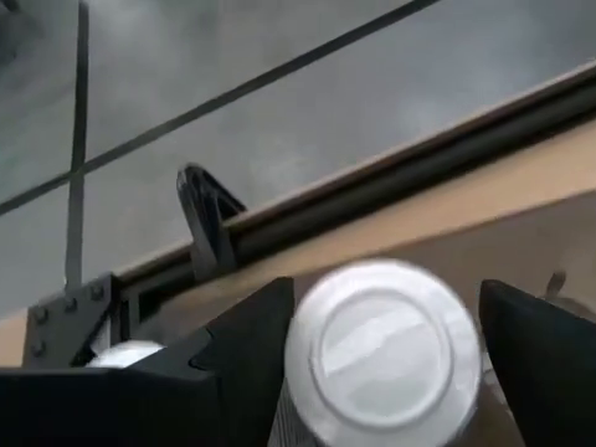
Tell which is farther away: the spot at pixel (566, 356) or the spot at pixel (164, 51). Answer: The spot at pixel (164, 51)
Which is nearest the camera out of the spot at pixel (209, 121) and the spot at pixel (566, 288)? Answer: The spot at pixel (566, 288)
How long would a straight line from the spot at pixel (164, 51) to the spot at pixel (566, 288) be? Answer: 2.22 m
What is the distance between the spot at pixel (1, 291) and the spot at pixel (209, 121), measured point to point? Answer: 1.05 m
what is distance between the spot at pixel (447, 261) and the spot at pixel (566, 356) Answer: 0.14 m
